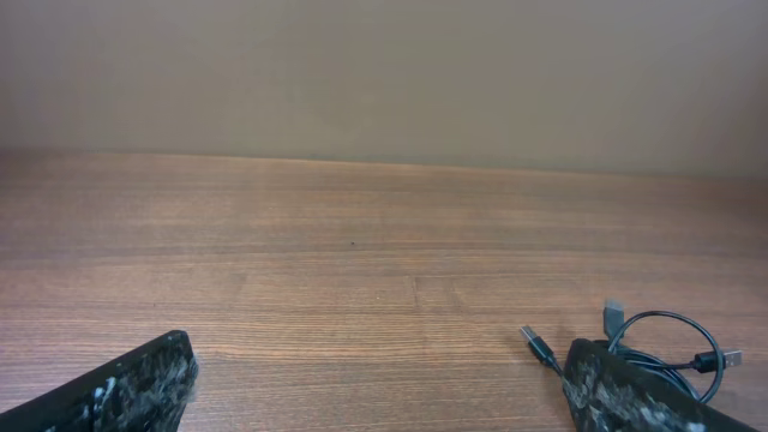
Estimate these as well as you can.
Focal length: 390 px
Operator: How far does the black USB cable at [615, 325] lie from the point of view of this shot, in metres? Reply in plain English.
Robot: It's about 0.349 m away.
